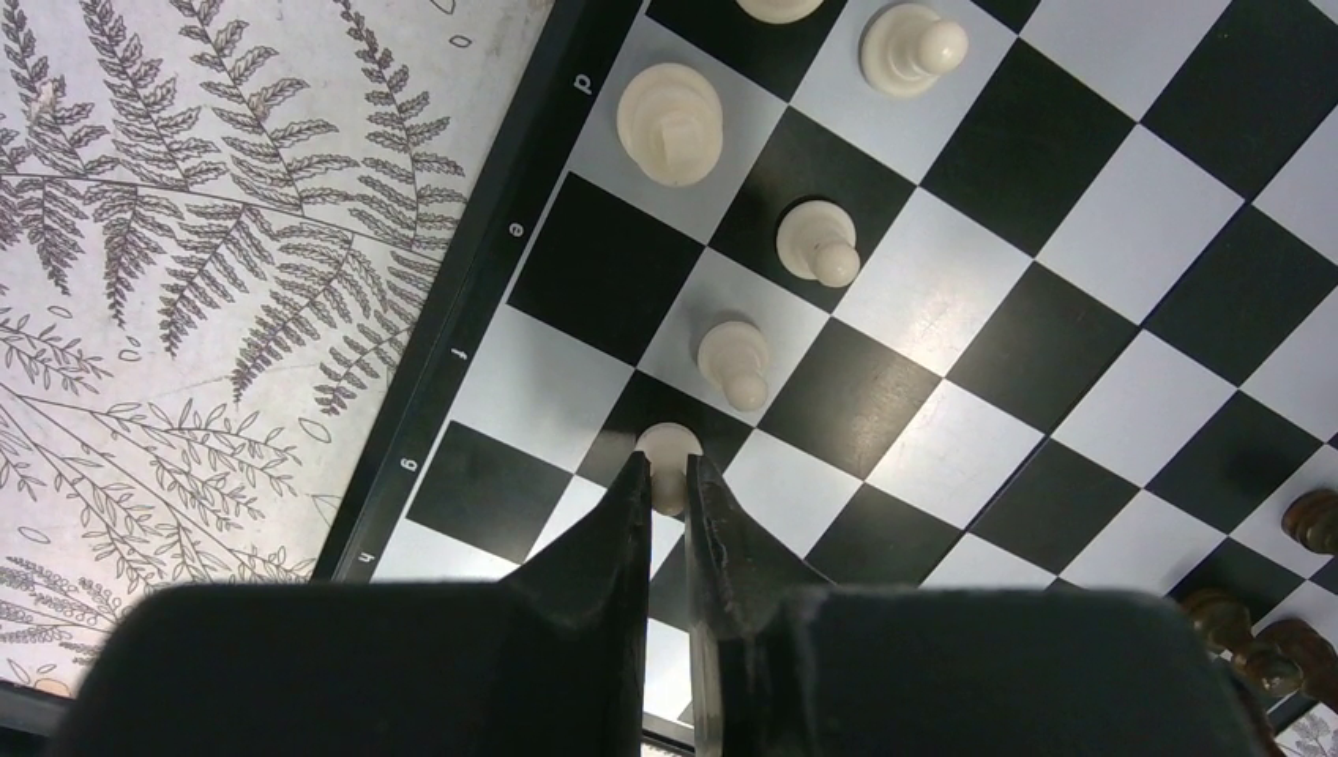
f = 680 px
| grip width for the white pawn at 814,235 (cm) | 1.5 |
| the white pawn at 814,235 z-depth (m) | 0.133 |
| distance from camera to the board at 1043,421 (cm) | 16.1 |
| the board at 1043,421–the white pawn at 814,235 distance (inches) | 3.0 |
